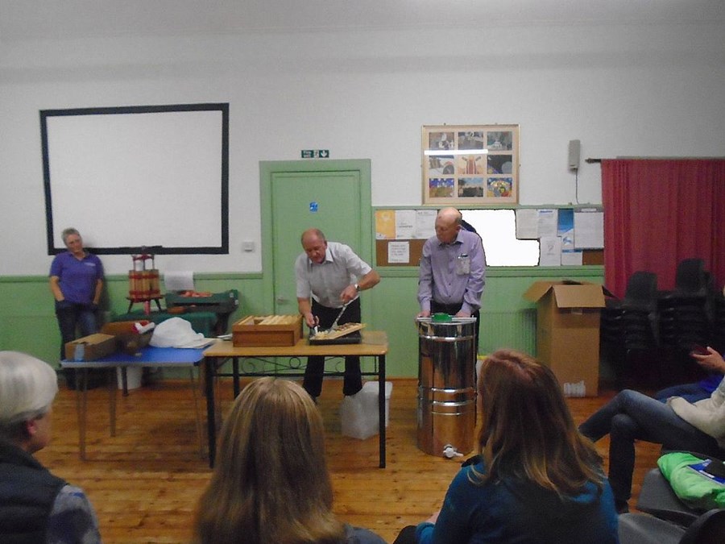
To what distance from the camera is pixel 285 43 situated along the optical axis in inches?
195

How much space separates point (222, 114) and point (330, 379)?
294 centimetres

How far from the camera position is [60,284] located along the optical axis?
496 cm

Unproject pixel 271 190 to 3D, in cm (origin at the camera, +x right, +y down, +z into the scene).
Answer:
(-94, -84, 504)

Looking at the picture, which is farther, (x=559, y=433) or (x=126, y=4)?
(x=126, y=4)

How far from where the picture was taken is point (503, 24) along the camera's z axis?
4.82 m

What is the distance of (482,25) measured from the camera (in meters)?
4.84

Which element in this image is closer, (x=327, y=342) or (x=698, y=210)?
(x=327, y=342)

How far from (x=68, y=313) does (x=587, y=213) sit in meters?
5.33

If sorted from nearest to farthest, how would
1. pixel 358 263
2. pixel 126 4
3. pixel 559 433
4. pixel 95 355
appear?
pixel 559 433 < pixel 95 355 < pixel 358 263 < pixel 126 4

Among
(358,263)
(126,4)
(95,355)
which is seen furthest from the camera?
(126,4)

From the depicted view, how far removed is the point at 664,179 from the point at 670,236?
0.57m

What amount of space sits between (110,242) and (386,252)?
9.51ft

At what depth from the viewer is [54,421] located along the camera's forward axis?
407 centimetres

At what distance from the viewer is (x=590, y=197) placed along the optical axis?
4.95 m

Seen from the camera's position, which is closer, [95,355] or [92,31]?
[95,355]

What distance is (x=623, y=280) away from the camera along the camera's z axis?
4.88 meters

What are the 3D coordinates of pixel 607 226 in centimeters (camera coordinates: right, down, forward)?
(244, -46, 488)

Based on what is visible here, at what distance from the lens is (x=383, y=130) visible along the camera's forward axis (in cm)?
496

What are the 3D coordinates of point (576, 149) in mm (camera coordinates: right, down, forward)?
(2120, -1214, 4859)

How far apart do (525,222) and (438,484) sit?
2.93 m

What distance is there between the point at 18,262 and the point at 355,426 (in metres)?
4.20

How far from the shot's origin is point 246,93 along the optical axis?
16.4 feet
